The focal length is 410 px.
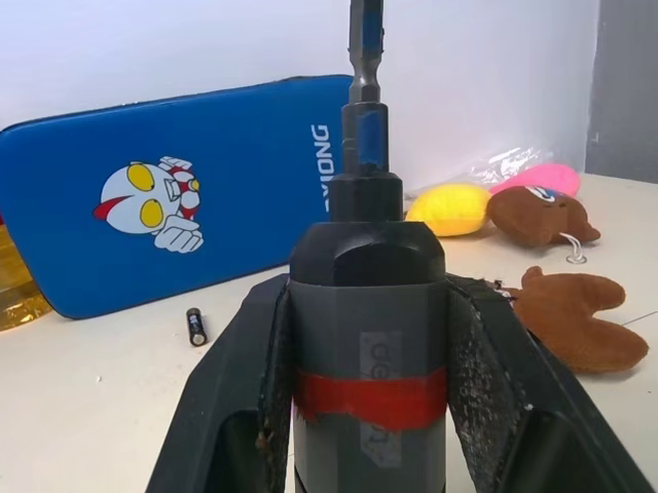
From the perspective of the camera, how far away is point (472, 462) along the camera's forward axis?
7.4 centimetres

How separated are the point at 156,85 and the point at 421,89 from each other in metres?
0.370

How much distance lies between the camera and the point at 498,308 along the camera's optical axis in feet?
0.243

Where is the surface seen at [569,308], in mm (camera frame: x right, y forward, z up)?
(141, 235, -37)

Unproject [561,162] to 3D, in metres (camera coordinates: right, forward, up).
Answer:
(0.438, 0.753, 0.157)

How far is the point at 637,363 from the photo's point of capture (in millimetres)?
243

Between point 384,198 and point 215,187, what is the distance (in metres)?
0.352

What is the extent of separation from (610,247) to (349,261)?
0.417 metres

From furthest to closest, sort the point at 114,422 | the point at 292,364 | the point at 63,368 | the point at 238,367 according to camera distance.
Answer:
1. the point at 63,368
2. the point at 114,422
3. the point at 292,364
4. the point at 238,367

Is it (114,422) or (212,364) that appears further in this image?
(114,422)

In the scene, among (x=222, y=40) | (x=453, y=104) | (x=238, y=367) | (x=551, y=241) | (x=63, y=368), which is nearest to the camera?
(x=238, y=367)

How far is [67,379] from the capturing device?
31.2 cm

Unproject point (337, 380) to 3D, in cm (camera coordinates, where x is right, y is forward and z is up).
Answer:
(0.2, 8.0, -2.7)

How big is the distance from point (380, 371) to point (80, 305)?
16.00 inches

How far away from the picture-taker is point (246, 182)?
42.2 cm

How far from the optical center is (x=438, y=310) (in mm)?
83

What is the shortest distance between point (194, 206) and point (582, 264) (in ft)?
1.231

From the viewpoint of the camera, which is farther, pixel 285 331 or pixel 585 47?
pixel 585 47

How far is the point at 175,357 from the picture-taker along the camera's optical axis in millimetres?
320

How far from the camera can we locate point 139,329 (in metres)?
0.371

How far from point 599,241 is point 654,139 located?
1.336 ft

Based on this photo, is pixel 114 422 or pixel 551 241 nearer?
pixel 114 422

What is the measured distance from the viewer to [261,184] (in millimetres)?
428
